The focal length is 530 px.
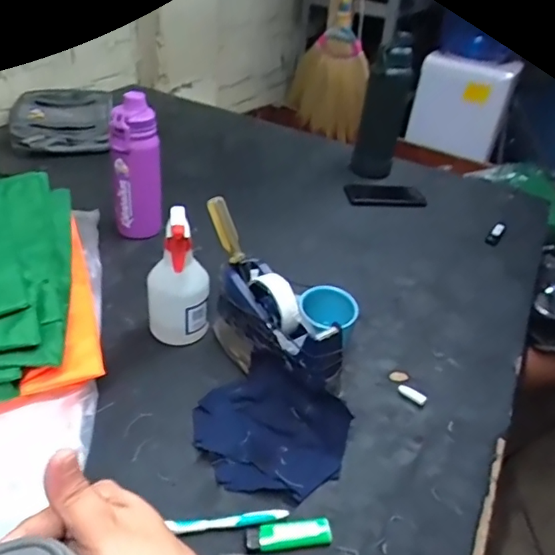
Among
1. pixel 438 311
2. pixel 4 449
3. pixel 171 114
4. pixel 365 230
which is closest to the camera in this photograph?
pixel 4 449

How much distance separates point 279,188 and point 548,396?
0.734 m

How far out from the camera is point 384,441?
60.9 centimetres

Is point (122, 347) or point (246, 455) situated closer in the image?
point (246, 455)

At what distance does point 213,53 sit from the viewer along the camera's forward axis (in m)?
1.678

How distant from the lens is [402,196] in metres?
1.070

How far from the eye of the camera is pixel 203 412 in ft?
2.017

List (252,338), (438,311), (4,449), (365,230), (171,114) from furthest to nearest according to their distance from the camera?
(171,114)
(365,230)
(438,311)
(252,338)
(4,449)

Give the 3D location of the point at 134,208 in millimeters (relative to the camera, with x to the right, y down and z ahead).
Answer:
(-237, -114, 875)

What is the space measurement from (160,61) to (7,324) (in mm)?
1221

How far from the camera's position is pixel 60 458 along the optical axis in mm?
282

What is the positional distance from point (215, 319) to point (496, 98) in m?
1.450

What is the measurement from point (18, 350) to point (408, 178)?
95.4 cm

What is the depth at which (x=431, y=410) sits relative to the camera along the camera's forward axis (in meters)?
0.651

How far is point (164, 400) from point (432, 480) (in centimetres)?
31.7

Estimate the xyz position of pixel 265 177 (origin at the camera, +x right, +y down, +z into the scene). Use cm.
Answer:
(-2.6, -21.0, 110.8)

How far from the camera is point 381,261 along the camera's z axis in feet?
2.938

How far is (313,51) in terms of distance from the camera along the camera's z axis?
1.974 meters

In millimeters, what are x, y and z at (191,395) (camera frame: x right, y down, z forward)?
(-103, 142, 633)

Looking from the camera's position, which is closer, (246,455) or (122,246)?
(246,455)

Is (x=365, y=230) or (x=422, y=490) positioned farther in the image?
(x=365, y=230)

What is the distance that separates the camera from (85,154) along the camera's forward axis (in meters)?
1.136

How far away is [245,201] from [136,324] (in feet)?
1.450
